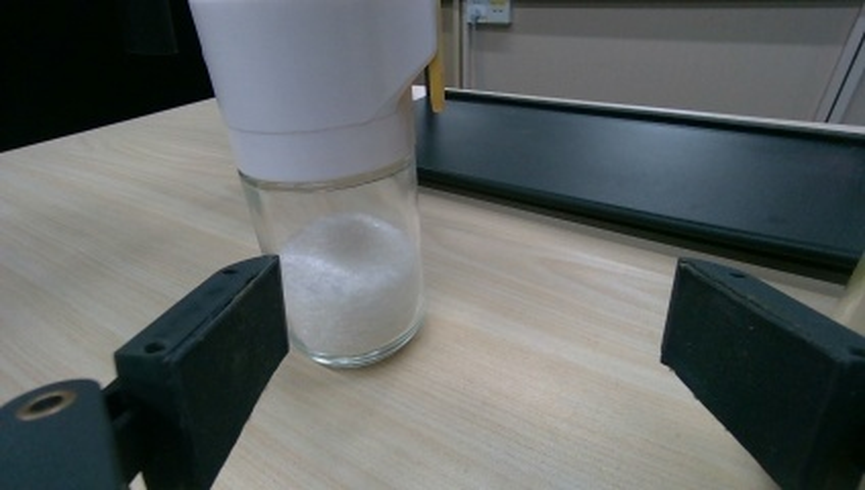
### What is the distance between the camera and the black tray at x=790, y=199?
25.9 cm

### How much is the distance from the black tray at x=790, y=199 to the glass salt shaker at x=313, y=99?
28.2 cm

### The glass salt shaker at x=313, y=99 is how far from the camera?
11.6 cm

